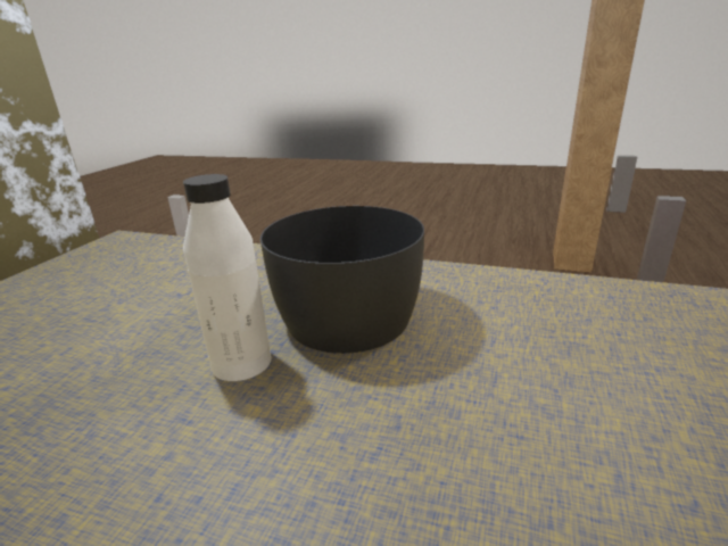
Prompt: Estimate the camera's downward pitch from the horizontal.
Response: 26 degrees

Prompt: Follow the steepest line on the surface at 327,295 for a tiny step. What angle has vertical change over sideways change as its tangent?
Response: 87 degrees

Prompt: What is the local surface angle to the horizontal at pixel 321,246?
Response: 84 degrees

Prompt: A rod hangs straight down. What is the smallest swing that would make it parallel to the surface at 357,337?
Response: 15 degrees

